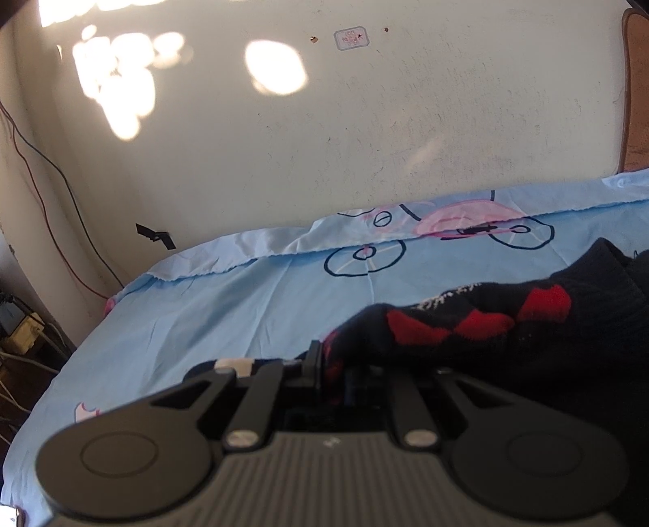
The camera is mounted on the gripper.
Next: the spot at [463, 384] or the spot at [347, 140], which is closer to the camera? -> The spot at [463, 384]
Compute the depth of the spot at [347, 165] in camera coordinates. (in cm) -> Approx. 33.0 cm
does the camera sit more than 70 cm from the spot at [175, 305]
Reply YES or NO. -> NO
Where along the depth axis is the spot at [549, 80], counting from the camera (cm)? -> Approx. 22.1 cm
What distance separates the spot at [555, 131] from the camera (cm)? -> Approx. 25.6 cm
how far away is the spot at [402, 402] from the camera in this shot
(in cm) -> Approx. 7.5 cm
